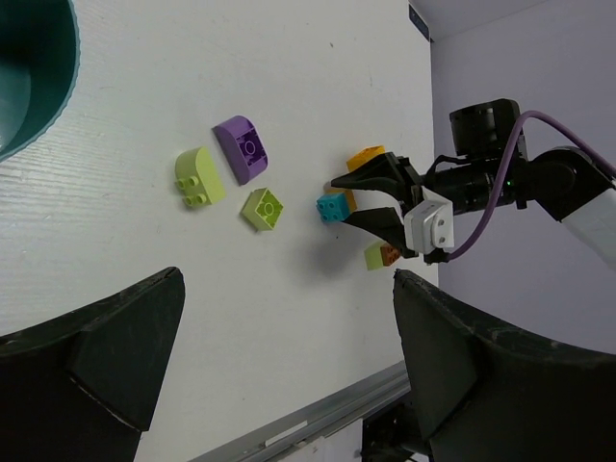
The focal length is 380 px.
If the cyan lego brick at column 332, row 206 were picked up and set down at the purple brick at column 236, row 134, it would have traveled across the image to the left.
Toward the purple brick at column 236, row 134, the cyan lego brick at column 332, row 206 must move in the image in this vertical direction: up.
